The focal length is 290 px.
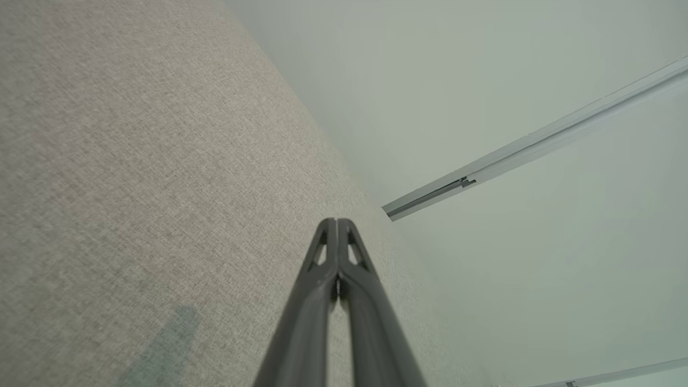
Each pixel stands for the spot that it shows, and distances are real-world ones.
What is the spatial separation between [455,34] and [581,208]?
1.533 ft

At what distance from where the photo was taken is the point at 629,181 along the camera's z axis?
1.868 feet

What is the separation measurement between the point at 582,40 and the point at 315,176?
50.0cm

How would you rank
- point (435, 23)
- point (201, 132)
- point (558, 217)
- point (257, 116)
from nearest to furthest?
point (201, 132)
point (257, 116)
point (435, 23)
point (558, 217)

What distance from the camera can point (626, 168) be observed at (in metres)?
0.55

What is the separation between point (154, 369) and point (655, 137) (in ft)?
2.58

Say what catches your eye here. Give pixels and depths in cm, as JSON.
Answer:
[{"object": "coarse-weave table", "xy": [115, 158], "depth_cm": 14.4}]

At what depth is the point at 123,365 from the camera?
11.4 centimetres

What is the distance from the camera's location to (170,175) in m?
0.17

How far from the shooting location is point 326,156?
0.35 metres

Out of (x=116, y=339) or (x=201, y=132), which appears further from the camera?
(x=201, y=132)

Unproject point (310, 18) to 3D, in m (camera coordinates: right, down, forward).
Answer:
(-0.063, -0.324, 0.520)

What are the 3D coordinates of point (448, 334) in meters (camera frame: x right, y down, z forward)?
(0.150, 0.204, 0.419)

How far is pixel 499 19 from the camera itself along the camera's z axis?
457 millimetres

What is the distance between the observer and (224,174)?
0.649 feet

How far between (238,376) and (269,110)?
0.23 m

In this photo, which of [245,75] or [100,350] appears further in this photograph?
[245,75]

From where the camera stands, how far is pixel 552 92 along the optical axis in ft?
1.65
